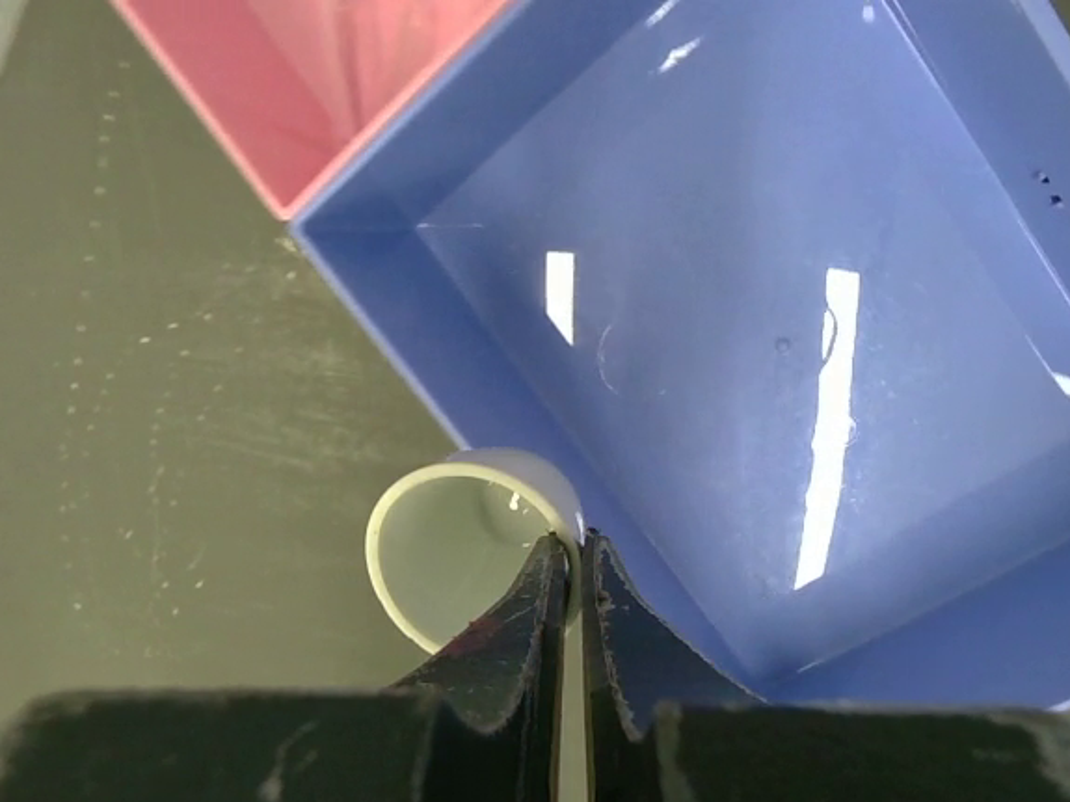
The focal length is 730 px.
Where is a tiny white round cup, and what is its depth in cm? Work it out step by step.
Position in the image: (453, 534)
Edges: (369, 573), (581, 515)
Apparent size = √((581 − 369)² + (573 − 515)²) = 220 px
Real size ≈ 4.5 cm
Depth = focal length × real size ÷ apparent size = 730 × 4.5 ÷ 220 = 14.9 cm
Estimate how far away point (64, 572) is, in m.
0.348
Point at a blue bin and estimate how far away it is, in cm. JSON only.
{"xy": [821, 278], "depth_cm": 23.5}
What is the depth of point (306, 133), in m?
0.226
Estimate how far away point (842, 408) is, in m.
0.246
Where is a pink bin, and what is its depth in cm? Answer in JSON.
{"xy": [294, 82], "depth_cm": 24.1}
